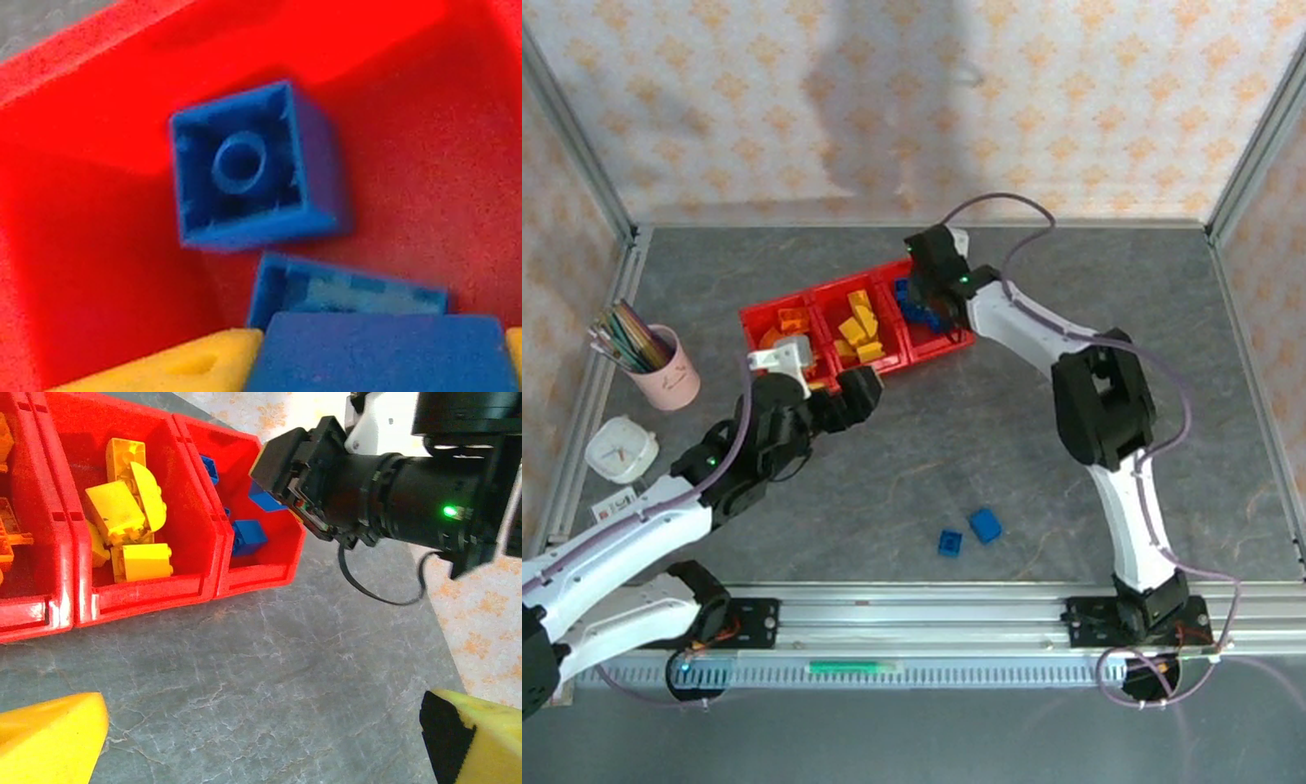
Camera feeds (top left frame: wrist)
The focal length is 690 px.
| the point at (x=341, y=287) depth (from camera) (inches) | 6.7 |
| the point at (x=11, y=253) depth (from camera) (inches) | 5.6 |
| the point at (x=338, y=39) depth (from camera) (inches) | 6.5 |
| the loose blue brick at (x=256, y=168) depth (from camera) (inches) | 6.8 |
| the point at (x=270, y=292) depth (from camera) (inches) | 7.0 |
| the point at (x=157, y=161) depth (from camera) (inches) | 7.6 |
